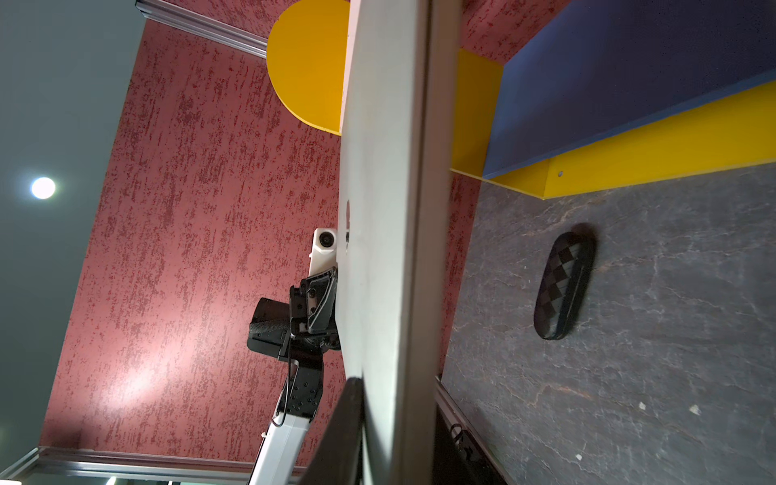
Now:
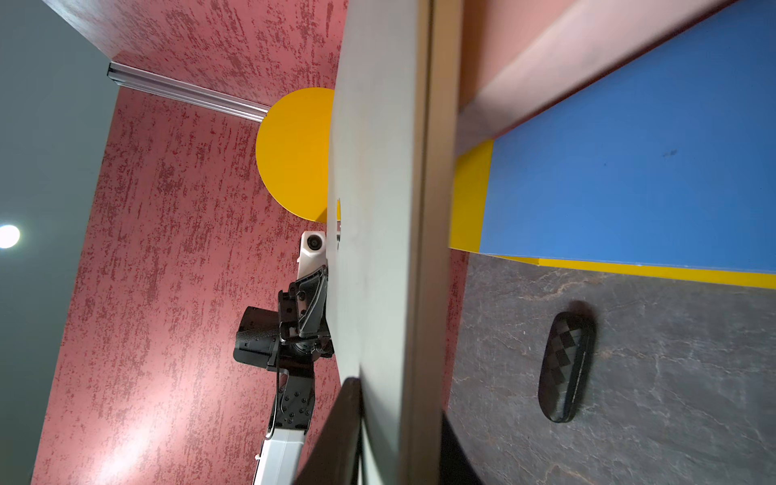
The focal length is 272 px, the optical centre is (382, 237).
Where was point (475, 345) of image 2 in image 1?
[476, 291]
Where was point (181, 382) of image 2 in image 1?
[191, 304]
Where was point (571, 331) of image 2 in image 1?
[570, 247]
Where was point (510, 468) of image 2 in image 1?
[502, 399]
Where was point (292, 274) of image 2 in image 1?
[301, 214]
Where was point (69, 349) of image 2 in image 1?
[92, 262]
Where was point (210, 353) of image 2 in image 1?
[219, 280]
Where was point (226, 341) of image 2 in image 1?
[234, 270]
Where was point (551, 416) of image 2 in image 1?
[544, 335]
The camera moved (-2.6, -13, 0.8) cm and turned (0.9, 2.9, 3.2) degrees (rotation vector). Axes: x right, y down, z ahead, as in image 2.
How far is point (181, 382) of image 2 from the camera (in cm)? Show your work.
In image 1: (191, 304)
Lens distortion: small, but non-square pixels can throw off triangulation
Depth by eye ≈ 66.4 cm
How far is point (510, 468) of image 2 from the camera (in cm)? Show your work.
In image 1: (502, 399)
Lens distortion: small, but non-square pixels can throw off triangulation
Depth by eye ≈ 52.7 cm
